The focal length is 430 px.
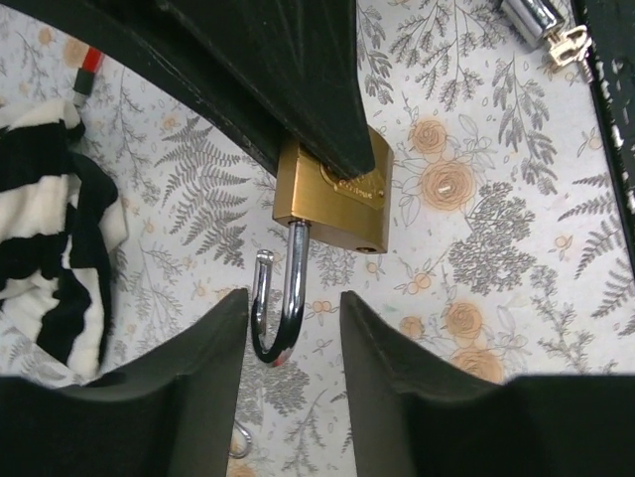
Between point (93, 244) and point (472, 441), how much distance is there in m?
0.433

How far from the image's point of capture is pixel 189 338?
0.097 meters

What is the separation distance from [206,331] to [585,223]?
0.992ft

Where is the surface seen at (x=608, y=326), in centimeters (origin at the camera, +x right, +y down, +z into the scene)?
(20.3, 6.1, 30.3)

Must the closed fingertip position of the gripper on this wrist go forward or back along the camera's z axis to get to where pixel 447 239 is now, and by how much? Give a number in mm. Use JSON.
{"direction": "forward", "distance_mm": 190}

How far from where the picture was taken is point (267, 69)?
10.1 cm

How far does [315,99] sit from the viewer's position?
0.113m

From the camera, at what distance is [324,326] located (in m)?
0.369

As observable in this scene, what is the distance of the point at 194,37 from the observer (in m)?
0.096

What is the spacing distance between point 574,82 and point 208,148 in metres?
0.308

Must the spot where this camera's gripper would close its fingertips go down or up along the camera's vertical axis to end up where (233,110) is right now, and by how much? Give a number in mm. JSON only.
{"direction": "up", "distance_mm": 55}

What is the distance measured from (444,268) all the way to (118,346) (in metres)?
0.339

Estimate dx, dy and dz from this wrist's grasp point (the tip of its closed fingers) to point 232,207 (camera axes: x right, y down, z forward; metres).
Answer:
(-0.072, -0.050, 0.252)

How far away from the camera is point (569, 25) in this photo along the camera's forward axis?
315 mm

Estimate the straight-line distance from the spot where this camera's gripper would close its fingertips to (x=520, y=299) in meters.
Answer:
0.236

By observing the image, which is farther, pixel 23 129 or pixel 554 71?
pixel 23 129

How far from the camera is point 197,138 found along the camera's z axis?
41.6 centimetres

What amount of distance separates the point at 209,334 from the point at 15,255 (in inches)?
16.94

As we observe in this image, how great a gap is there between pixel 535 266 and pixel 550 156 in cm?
8.1

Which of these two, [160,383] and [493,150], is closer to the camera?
[160,383]

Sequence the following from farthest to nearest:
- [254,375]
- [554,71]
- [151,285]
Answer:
[151,285]
[254,375]
[554,71]

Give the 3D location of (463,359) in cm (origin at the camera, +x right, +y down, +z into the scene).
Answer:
(11.3, 9.3, 33.2)

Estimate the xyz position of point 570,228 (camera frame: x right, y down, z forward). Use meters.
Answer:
(0.181, -0.007, 0.312)

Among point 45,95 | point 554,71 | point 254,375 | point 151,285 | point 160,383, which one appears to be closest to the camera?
point 160,383

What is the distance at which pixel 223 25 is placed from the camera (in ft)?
0.306

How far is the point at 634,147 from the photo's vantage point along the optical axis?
301 mm
